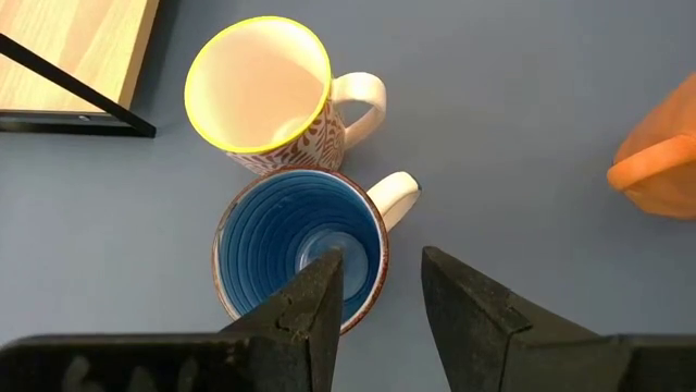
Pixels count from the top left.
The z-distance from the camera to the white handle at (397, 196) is 8 inches.
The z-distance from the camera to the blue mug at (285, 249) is 9 inches.
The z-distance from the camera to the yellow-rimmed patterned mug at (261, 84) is 9 inches.
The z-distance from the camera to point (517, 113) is 11 inches.
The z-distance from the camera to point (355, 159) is 11 inches.
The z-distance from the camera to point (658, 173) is 7 inches.
